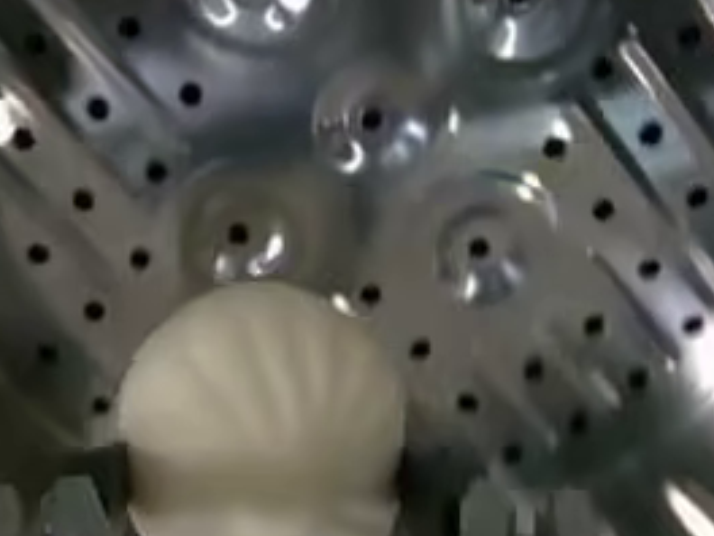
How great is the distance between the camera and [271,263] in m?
0.266

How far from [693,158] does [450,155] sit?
0.227 ft

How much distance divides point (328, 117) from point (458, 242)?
0.054 meters

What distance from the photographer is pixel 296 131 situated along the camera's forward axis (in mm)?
253

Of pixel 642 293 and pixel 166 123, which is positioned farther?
pixel 642 293

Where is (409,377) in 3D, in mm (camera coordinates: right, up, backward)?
(15, -34, -284)

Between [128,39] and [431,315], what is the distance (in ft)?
0.398

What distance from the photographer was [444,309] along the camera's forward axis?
0.276m

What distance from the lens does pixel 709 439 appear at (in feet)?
0.921

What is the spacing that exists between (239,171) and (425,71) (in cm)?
5.9

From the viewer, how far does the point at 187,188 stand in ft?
0.841

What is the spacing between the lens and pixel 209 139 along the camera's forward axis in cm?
25.2

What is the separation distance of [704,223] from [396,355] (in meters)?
0.098

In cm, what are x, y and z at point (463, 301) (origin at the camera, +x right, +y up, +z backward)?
(3.1, -1.0, -27.6)

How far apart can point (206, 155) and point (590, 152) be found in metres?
0.110

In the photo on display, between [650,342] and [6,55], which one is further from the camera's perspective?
[650,342]

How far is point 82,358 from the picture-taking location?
0.273m

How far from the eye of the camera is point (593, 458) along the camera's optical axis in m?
0.298

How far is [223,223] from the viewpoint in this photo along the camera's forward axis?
260mm

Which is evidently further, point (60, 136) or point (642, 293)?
point (642, 293)

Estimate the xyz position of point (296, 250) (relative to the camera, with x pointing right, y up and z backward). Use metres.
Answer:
(-0.019, 0.005, -0.265)
